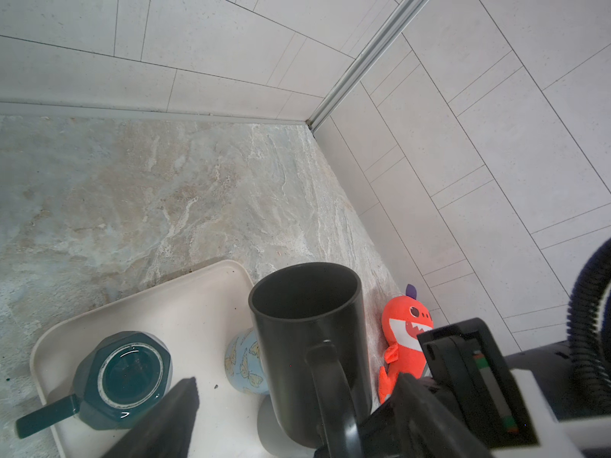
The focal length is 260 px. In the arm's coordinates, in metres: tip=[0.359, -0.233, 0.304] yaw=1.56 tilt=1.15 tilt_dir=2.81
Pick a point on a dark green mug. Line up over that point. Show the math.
Dark green mug: pixel (123, 374)
Where the gripper would land: (143, 415)
Gap right in the picture ≈ -0.041 m
Gap up in the picture ≈ 0.024 m
Picture right, in the arm's axes = (cos(yaw), sin(yaw)) = (cos(1.56), sin(1.56)) = (0.011, 1.000)
Picture up, in the arm's axes = (-sin(yaw), cos(yaw)) = (-1.000, 0.011)
Move = gap right * picture right + gap up * picture up = -0.041 * (0.011, 1.000) + 0.024 * (-1.000, 0.011) = (-0.024, -0.041) m
Goal = tip + move = (0.359, -0.233) + (-0.024, -0.041) = (0.335, -0.274) m
Length of the move = sqrt((-0.024)^2 + (-0.041)^2) = 0.048 m
Lined up before the move (within 0.02 m)? 0.048 >= 0.02, so no
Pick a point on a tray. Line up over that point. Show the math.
Tray: pixel (194, 310)
Where the gripper would land: (143, 415)
Gap right in the picture ≈ 0.032 m
Gap up in the picture ≈ 0.120 m
Picture right, in the arm's axes = (cos(yaw), sin(yaw)) = (cos(1.56), sin(1.56)) = (0.011, 1.000)
Picture up, in the arm's axes = (-sin(yaw), cos(yaw)) = (-1.000, 0.011)
Move = gap right * picture right + gap up * picture up = 0.032 * (0.011, 1.000) + 0.120 * (-1.000, 0.011) = (-0.120, 0.033) m
Goal = tip + move = (0.359, -0.233) + (-0.120, 0.033) = (0.239, -0.200) m
Length of the move = sqrt((-0.120)^2 + 0.033^2) = 0.124 m
Lined up before the move (within 0.02 m)? 0.124 >= 0.02, so no
